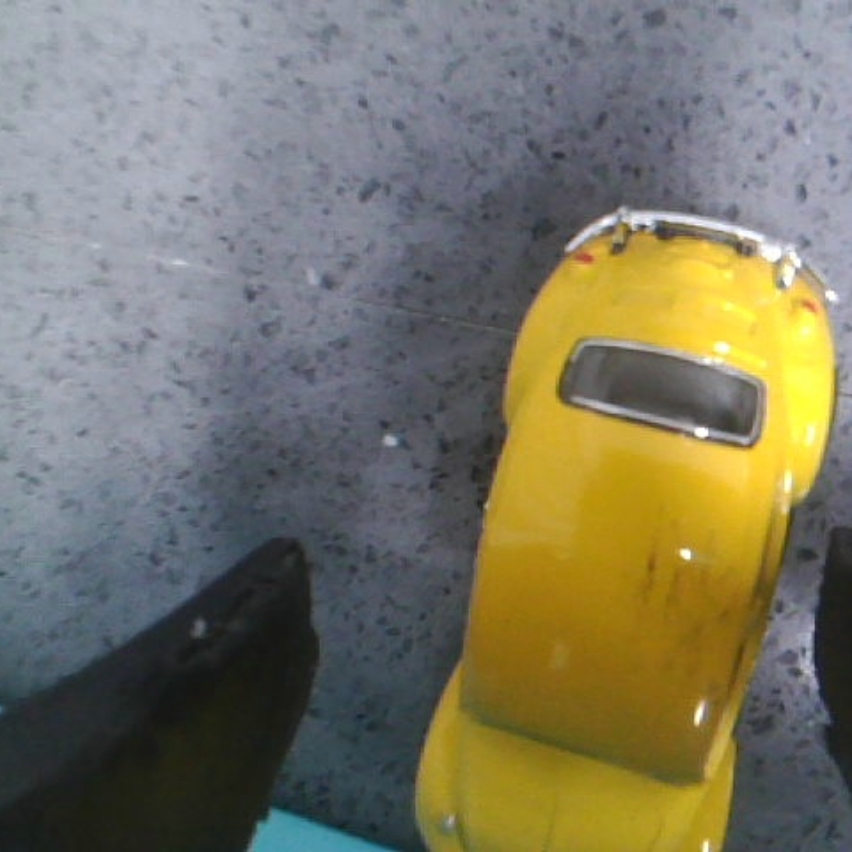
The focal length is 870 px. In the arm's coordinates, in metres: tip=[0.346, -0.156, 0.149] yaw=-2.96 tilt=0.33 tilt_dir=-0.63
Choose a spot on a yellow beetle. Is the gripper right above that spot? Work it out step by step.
Yellow beetle: at (634, 552)
Spot straight below the gripper: (553, 639)
Offset right in the picture ≈ 0.011 m
Offset up in the picture ≈ 0.016 m
Picture right, in the arm's axes = (cos(yaw), sin(yaw)) = (cos(-2.96), sin(-2.96)) = (-0.984, -0.181)
Picture up, in the arm's axes = (-sin(yaw), cos(yaw)) = (0.181, -0.984)
Move = offset right × picture right + offset up × picture up = 0.011 × (-0.984, -0.181) + 0.016 × (0.181, -0.984) = (-0.008, -0.018) m
New position = tip + move = (0.346, -0.156) + (-0.008, -0.018) = (0.338, -0.174) m
Distance to move = √((-0.008)² + (-0.018)²) = 0.01970 m
Lined up (within 0.02 m)? 0.01970 < 0.02, so yes
